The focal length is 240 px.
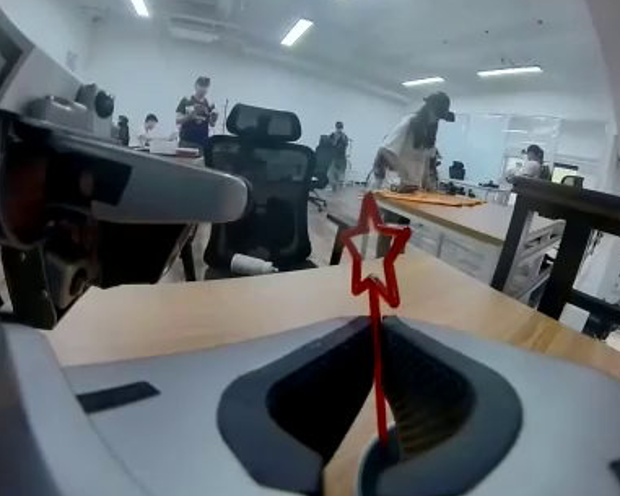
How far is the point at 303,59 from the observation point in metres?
5.271

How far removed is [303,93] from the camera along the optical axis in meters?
5.631

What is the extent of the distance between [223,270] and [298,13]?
5651mm

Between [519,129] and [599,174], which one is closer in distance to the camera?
[599,174]

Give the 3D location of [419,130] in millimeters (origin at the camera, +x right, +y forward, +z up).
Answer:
(787, 1555, 870)

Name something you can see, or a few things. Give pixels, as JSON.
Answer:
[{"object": "outline star", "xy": [376, 246]}]

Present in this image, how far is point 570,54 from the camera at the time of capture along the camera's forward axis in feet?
6.820

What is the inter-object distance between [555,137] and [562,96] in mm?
991

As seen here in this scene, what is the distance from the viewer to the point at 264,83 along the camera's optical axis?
5.332 meters

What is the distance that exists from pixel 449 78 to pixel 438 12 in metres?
2.677

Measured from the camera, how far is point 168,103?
4.953 metres

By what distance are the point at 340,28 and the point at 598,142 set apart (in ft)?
21.298

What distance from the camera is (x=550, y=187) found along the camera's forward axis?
0.368 meters

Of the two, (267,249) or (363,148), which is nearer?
(267,249)

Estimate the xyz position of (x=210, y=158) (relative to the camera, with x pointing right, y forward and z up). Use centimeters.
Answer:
(-51.3, 119.2, 42.3)

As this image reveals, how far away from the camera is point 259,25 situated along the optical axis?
450.4 cm

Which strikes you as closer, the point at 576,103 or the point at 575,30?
the point at 575,30

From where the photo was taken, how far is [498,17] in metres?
2.241
